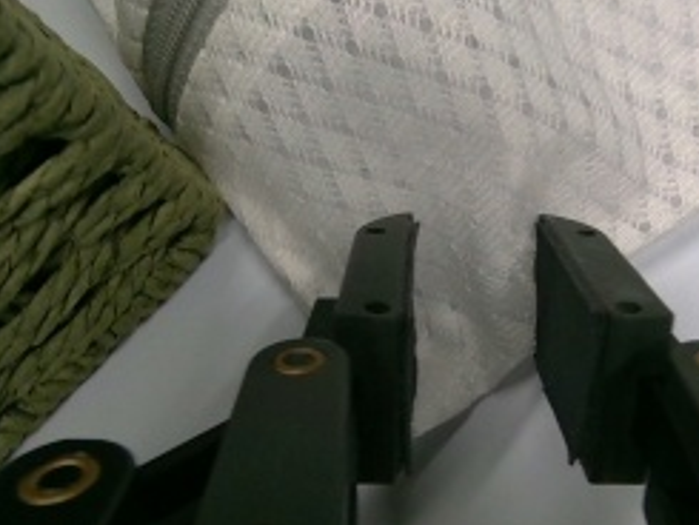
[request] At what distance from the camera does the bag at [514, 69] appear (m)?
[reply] 0.095 m
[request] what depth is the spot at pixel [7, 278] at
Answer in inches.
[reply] 3.3 in
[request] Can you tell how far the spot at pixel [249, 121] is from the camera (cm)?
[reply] 9.8 cm
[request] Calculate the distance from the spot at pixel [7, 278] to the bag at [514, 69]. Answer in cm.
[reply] 7.7 cm
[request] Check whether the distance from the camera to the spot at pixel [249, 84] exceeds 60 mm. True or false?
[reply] true
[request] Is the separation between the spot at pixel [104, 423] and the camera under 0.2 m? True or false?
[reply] true
